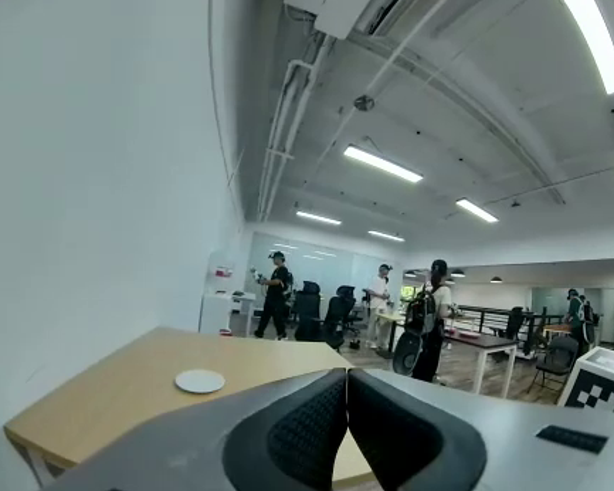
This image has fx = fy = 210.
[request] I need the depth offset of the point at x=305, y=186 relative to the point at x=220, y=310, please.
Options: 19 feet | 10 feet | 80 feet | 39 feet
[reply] 10 feet
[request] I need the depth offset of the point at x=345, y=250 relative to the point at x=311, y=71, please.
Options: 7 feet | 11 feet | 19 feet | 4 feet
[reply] 11 feet
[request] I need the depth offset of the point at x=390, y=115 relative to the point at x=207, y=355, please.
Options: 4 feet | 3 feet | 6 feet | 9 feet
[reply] 6 feet
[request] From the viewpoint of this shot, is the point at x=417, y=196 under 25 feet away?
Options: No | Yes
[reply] Yes
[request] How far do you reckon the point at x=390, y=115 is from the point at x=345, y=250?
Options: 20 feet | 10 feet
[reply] 10 feet
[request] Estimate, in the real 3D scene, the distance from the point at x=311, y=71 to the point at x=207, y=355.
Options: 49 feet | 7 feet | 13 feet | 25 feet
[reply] 7 feet
